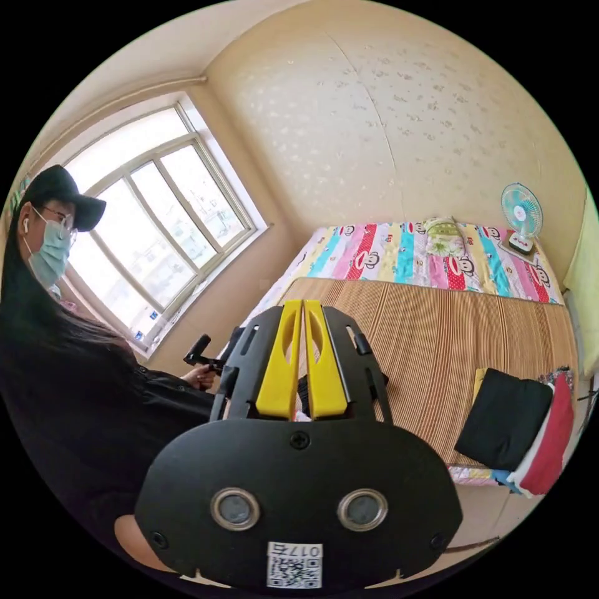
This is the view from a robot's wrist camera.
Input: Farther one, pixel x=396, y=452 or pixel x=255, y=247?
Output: Checking pixel x=396, y=452 against pixel x=255, y=247, the farther from the camera turns out to be pixel x=255, y=247.
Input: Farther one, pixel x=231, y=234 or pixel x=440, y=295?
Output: Checking pixel x=231, y=234 against pixel x=440, y=295, the farther from the camera turns out to be pixel x=231, y=234.
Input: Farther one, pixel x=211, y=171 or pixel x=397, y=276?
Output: Checking pixel x=211, y=171 against pixel x=397, y=276, the farther from the camera turns out to be pixel x=211, y=171.
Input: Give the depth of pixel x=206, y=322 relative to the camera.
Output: Along the camera's viewing axis, pixel x=206, y=322 is 1.35 meters out.
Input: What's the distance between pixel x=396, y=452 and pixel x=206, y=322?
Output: Pixel x=396, y=452 and pixel x=206, y=322 sit about 1.56 meters from each other.
